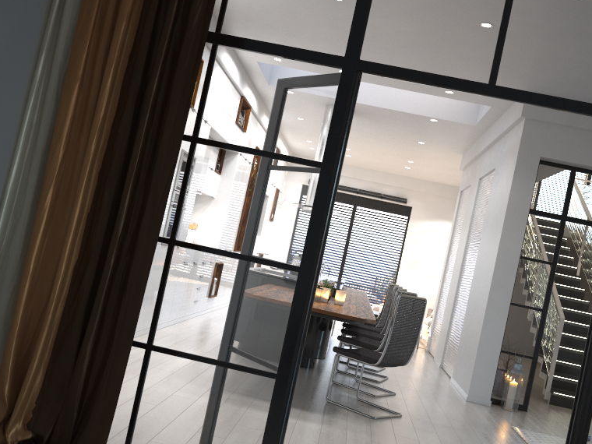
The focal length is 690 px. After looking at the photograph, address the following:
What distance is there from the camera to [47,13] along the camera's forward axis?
322cm

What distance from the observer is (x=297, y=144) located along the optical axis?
3.35 metres

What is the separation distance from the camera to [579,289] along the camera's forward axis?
10611 millimetres

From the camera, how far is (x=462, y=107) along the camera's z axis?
9.43m

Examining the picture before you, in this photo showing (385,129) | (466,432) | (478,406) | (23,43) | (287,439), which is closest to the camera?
(23,43)

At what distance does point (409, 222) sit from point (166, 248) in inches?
502

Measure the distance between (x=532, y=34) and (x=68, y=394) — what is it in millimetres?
2686

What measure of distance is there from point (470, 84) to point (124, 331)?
1954 mm

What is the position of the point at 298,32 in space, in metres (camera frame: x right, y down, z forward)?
(0.01, -0.93, 3.39)

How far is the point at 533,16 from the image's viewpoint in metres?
3.29

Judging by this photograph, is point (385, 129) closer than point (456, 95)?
No

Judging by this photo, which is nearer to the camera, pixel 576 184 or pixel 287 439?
pixel 287 439

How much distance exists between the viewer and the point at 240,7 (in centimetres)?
342

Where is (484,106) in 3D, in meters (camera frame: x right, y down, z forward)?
(2.43, -1.49, 8.91)

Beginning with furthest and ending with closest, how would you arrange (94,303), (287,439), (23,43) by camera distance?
(287,439) → (23,43) → (94,303)

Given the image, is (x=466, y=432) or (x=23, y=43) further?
(x=466, y=432)

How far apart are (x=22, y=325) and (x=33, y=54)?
1.26m

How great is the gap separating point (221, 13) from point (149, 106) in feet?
2.29

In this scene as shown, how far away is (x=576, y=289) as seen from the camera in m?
10.6

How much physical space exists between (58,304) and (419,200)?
13267 millimetres

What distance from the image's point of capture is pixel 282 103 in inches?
133

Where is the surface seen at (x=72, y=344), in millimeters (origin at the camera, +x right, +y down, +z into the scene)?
(-982, 540, 3038)

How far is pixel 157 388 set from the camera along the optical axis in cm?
334
